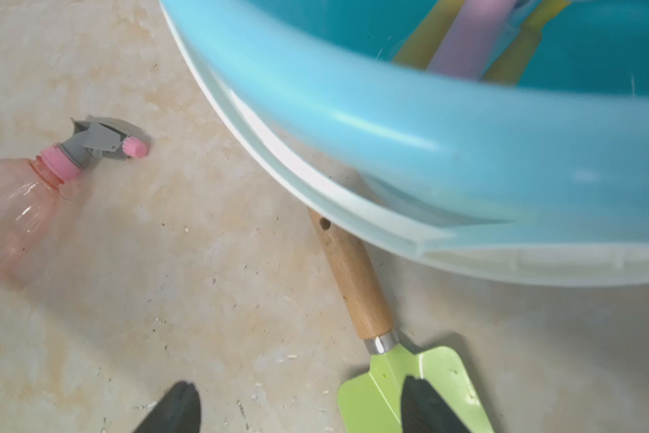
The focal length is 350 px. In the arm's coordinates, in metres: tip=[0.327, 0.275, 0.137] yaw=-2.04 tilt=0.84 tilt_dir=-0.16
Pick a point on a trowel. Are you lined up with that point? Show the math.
Trowel: pixel (380, 343)
Going straight down, the gripper lands at: (367, 349)
Offset right in the image ≈ 0.008 m
Offset up in the image ≈ 0.003 m
Image right, in the arm's axes = (cos(yaw), sin(yaw)) = (cos(-2.04), sin(-2.04)) = (-0.452, -0.892)
Image up, in the arm's axes = (-sin(yaw), cos(yaw)) = (0.892, -0.452)
Move = offset right * image right + offset up * image up = 0.008 * (-0.452, -0.892) + 0.003 * (0.892, -0.452) = (-0.001, -0.008) m
Target = tip + move = (0.327, 0.275) + (-0.001, -0.008) = (0.326, 0.267) m
Distance to move = sqrt((-0.001)^2 + (-0.008)^2) = 0.008 m
Lined up (within 0.02 m)? 0.008 < 0.02, so yes
